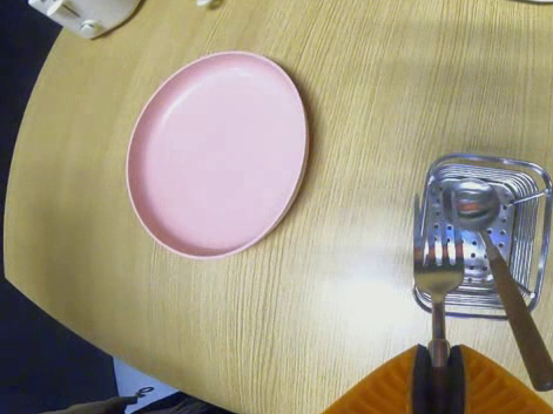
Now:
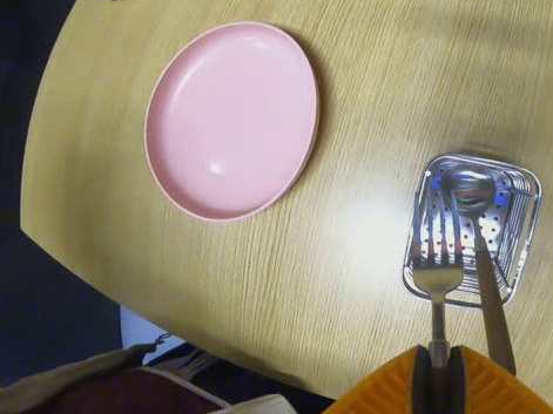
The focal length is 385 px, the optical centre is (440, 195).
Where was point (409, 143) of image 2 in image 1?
[403, 165]
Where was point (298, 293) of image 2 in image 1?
[299, 332]
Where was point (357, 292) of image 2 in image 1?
[363, 325]
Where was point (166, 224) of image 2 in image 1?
[153, 265]
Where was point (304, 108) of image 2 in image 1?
[293, 135]
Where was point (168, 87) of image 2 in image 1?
[151, 121]
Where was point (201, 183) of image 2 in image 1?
[187, 220]
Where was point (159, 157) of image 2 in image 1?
[142, 195]
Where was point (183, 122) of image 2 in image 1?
[167, 157]
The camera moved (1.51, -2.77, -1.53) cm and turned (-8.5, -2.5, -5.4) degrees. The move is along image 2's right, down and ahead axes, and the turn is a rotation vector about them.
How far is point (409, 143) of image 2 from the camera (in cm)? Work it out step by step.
Same point in image 1: (403, 165)
Lens distortion: too large to triangulate
Depth: about 31.9 cm
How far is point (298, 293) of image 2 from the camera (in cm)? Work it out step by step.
Same point in image 1: (299, 332)
Lens distortion: too large to triangulate
Depth: about 32.8 cm
